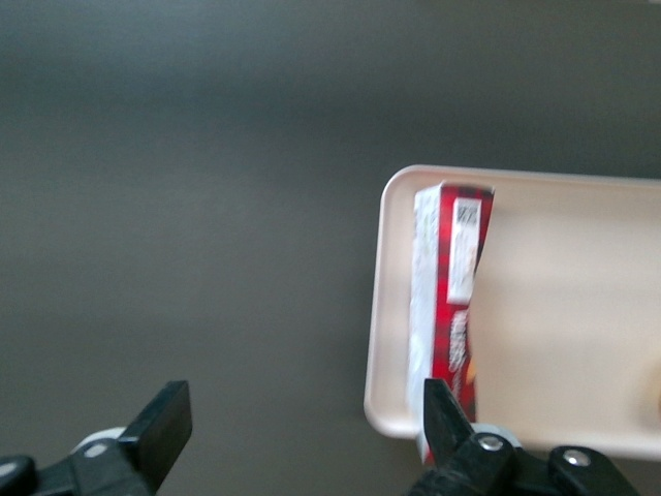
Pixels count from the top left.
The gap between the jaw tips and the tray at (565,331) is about 340 millimeters.
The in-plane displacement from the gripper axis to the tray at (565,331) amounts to 246 millimeters right and 64 millimeters down.
